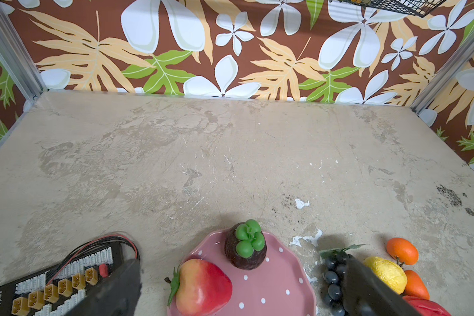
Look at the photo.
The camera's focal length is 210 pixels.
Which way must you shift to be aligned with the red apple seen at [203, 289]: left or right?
Left, no doubt.
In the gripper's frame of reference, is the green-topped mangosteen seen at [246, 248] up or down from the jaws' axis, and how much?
The gripper should go 5 in down.
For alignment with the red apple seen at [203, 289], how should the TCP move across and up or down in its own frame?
Go 2 in left and 6 in down.
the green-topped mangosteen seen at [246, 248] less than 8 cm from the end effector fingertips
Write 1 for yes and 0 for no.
0
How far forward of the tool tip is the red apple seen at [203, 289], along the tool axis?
3 in or so.
